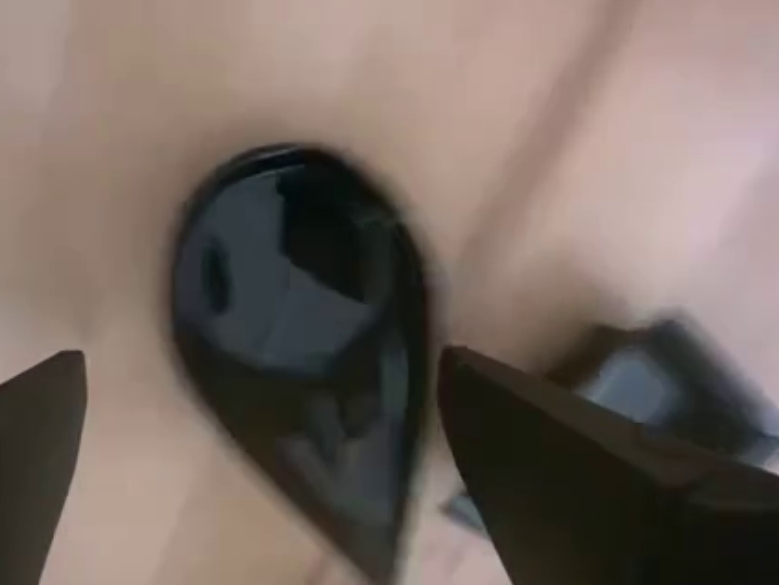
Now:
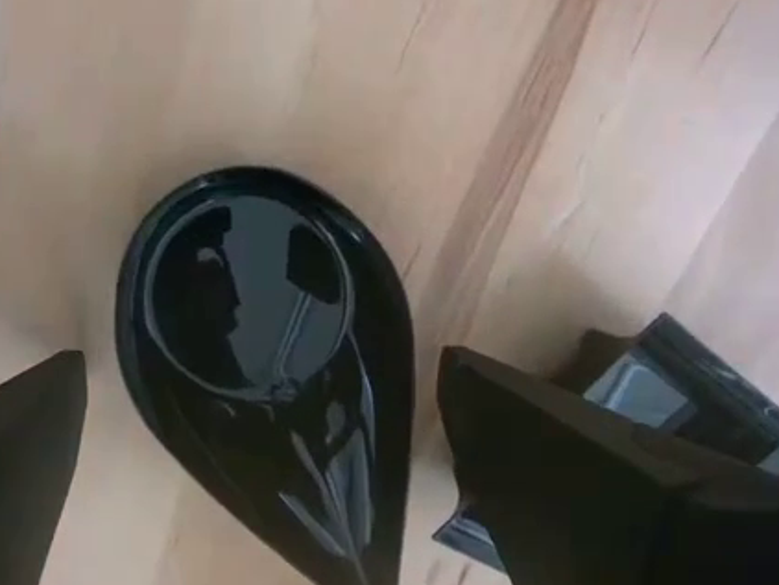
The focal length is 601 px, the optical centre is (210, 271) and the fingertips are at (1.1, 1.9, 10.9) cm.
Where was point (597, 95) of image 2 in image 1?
[625, 97]
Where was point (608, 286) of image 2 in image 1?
[615, 284]
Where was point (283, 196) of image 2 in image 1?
[327, 176]
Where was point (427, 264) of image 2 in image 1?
[454, 253]
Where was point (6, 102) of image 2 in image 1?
[68, 66]
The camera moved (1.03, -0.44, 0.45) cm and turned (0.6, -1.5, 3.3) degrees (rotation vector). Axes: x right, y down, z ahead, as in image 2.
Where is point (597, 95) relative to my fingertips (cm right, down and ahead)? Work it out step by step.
In image 1: (625, 97)
Lens distortion: small
Without the rotation = (625, 97) rotated by (-0.6, 1.5, -3.3) degrees = (636, 76)
Shift in x = 636 - 597 = 39 px
Pixels from centre = 636 - 210 = 426 px
Depth = (focal length * move right - pixels from centre * move ahead) / shift = (601 * 1.03 - 426 * 0.45) / 39 = (619.03 - 191.7) / 39 = 427.33 / 39 = 11.0 cm
Right of the camera = (x - centre x) * depth / focal length = (597 - 210) * 11.0 / 601 = 7.1 cm
Down from the camera = (y - centre y) * depth / focal length = (95 - 271) * 11.0 / 601 = -3.2 cm
From the fingertips = (right, down, depth) - fingertips = (7.1, -3.2, 11.0) - (1.1, 1.9, 10.9) = (6.0, -5.1, 0.1) cm
Between the fingers? no
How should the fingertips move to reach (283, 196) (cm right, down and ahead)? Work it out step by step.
In image 1: (327, 176)
Lens distortion: small
Without the rotation = (327, 176) rotated by (-0.6, 1.5, -3.3) degrees = (338, 175)
Shift in x = 338 - 283 = 55 px
Pixels from centre = 338 - 210 = 128 px
Depth = (focal length * move right - pixels from centre * move ahead) / shift = (601 * 1.03 - 128 * 0.45) / 55 = (619.03 - 57.6) / 55 = 561.43 / 55 = 10.2 cm
Right of the camera = (x - centre x) * depth / focal length = (283 - 210) * 10.2 / 601 = 1.2 cm
Down from the camera = (y - centre y) * depth / focal length = (196 - 271) * 10.2 / 601 = -1.3 cm
From the fingertips = (right, down, depth) - fingertips = (1.2, -1.3, 10.2) - (1.1, 1.9, 10.9) = (0.1, -3.2, -0.7) cm
Between the fingers? no
